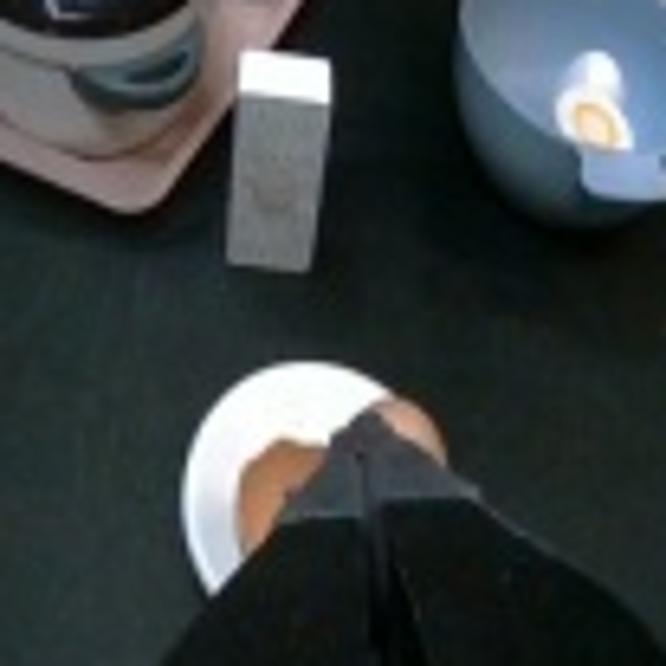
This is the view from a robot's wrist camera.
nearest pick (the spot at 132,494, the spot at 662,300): The spot at 132,494
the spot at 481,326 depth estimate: 0.421 m
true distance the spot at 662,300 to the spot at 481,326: 0.087 m
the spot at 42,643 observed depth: 0.327 m
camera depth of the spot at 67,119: 0.417 m
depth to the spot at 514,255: 0.445 m
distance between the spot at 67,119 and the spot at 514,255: 0.195 m
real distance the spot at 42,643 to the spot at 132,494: 0.050 m
